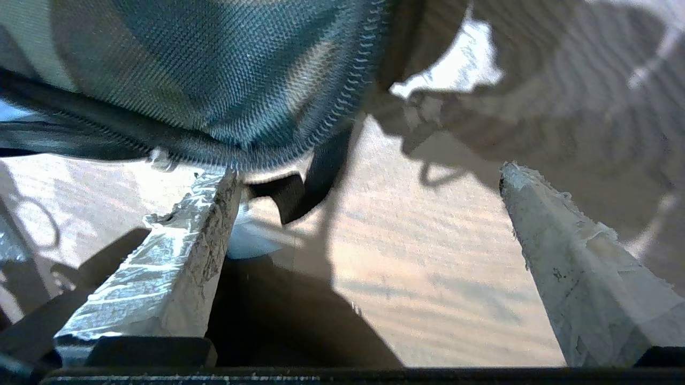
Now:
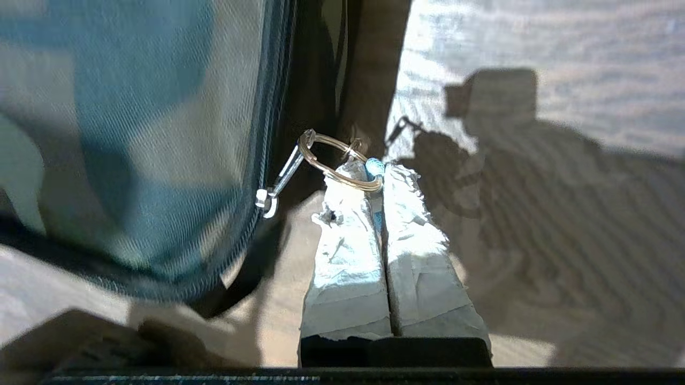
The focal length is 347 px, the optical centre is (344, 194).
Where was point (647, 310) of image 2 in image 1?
out of view
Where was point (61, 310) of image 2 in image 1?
[128, 229]
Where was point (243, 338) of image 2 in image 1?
[312, 251]
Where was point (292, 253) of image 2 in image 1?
[365, 157]
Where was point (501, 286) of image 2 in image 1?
[625, 185]
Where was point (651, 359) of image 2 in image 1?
out of view
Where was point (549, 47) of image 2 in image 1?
out of view
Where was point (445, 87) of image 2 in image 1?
out of view
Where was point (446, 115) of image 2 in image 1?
out of view
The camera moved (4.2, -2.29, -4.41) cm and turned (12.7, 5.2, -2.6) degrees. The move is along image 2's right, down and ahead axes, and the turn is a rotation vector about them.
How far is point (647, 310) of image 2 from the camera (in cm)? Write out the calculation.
Same point in image 1: out of view, so can't triangulate
Depth ≈ 28.8 cm
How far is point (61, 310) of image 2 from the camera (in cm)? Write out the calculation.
Same point in image 1: (128, 229)
Lens distortion: small
Without the rotation = (128, 229) rotated by (-12.7, -5.2, 2.6) degrees = (66, 303)
Parallax in y = 303 − 310 = -7 px, too small to triangulate
Depth ≈ 42.3 cm
